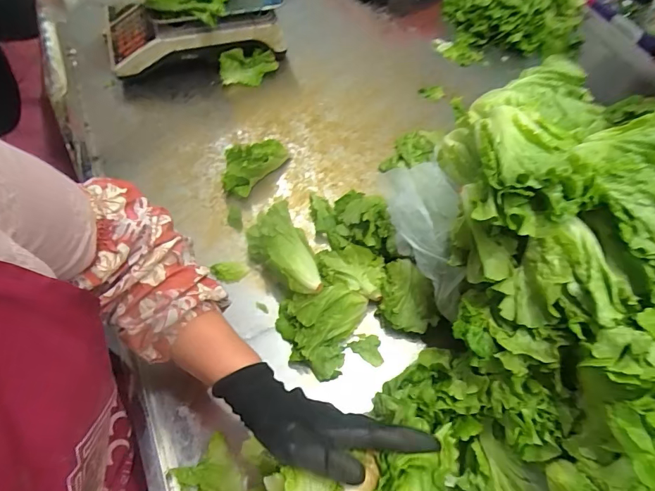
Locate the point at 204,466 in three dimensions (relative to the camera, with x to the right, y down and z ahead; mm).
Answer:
(-134, 241, 446)

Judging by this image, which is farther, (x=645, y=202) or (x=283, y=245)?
(x=283, y=245)

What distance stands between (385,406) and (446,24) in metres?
0.83

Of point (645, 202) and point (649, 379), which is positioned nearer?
point (649, 379)

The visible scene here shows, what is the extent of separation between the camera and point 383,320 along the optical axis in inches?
21.03

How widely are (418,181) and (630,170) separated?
20.7 centimetres

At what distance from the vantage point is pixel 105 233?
350mm

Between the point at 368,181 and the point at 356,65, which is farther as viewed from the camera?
the point at 356,65

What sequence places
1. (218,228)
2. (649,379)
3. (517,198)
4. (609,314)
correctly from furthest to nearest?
1. (218,228)
2. (517,198)
3. (609,314)
4. (649,379)

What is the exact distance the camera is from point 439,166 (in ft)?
1.65

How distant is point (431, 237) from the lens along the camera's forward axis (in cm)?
46.8

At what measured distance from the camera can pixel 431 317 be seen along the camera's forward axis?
1.723 feet

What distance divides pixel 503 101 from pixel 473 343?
25.1 centimetres

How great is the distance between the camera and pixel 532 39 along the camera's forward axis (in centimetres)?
79.7

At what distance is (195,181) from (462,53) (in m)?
0.58

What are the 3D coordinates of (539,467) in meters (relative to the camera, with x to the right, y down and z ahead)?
(0.203, 0.213, 0.393)

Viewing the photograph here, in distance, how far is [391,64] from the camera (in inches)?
32.12

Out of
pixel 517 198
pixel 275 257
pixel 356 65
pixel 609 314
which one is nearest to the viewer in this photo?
pixel 609 314

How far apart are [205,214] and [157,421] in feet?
0.95

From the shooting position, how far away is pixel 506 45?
32.14 inches

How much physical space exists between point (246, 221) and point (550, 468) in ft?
1.54

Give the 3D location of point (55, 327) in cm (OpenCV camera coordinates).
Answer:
(-16.9, 5.1, 25.4)

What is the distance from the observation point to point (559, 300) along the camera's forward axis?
1.178 feet
